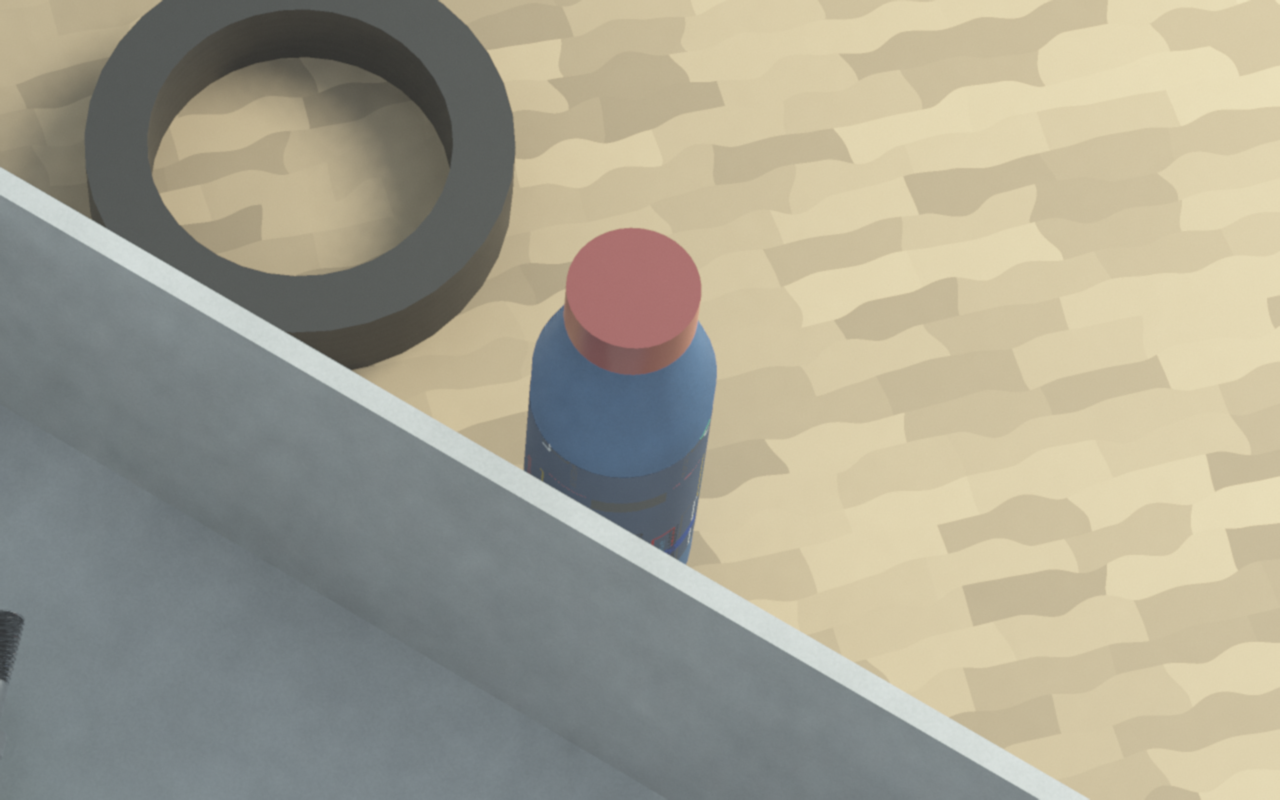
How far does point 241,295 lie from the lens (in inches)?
45.40

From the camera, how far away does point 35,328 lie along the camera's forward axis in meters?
1.11

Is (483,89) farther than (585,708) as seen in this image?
Yes

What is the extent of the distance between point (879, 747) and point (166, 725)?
19.1cm

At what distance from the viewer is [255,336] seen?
1.04 m

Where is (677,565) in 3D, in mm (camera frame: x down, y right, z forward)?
(36, 8, 1022)

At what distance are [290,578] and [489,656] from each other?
0.06 m

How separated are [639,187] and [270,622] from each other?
0.502 ft

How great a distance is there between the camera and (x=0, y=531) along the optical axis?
1.15 m

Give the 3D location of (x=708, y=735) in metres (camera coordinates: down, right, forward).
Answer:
(0.077, 0.016, 1.077)

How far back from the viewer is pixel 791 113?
47.72 inches

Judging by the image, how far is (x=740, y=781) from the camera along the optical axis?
1.09 metres

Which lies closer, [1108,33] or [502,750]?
[502,750]

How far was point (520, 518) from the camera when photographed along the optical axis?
1037mm

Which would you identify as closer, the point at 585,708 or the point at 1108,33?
the point at 585,708

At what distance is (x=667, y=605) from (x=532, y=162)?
20.4cm

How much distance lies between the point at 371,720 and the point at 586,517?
12.6 cm

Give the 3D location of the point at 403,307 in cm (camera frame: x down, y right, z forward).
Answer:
(-2.3, -5.8, 115.4)

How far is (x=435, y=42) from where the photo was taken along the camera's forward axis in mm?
1188

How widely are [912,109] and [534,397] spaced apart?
0.18m

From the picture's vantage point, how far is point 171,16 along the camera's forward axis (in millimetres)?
1187
